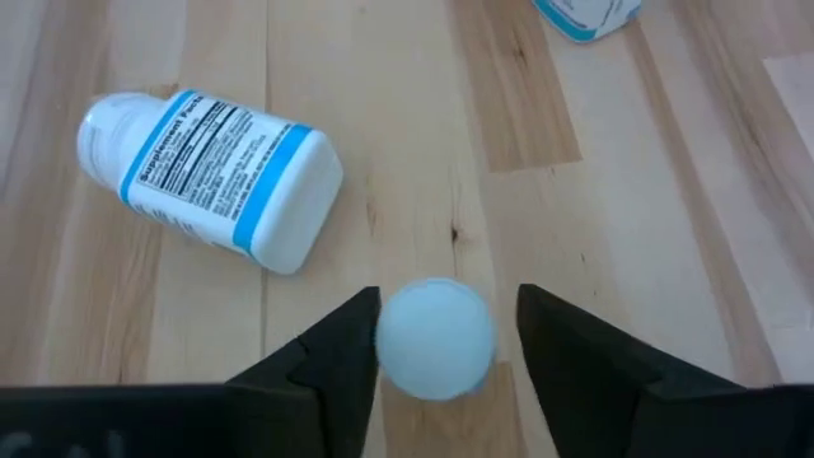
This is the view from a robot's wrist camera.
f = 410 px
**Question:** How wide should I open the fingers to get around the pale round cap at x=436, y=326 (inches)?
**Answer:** approximately 1.0 in

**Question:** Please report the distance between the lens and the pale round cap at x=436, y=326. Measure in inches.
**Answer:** approximately 3.5 in

